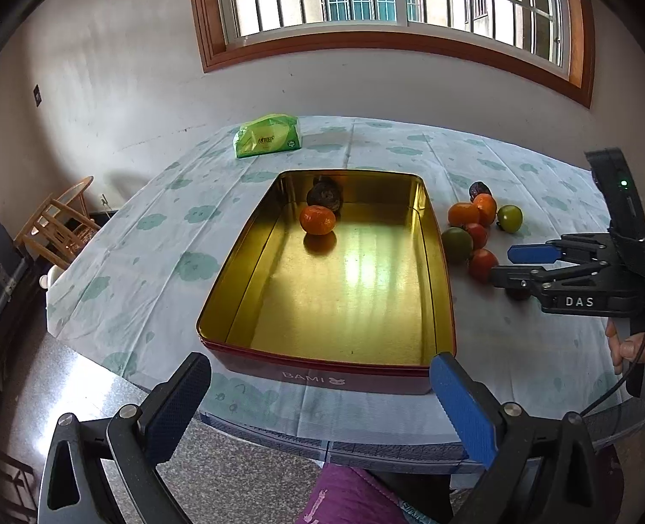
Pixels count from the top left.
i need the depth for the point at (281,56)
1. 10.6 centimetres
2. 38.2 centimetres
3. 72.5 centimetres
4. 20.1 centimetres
3
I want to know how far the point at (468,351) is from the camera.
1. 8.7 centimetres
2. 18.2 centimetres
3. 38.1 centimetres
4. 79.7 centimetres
2
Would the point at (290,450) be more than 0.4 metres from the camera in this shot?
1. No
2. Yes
1
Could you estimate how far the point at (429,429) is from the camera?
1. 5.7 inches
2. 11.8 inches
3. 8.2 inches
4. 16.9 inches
1
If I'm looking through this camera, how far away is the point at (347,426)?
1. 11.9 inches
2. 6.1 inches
2
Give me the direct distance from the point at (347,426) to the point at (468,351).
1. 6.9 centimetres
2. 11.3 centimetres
2
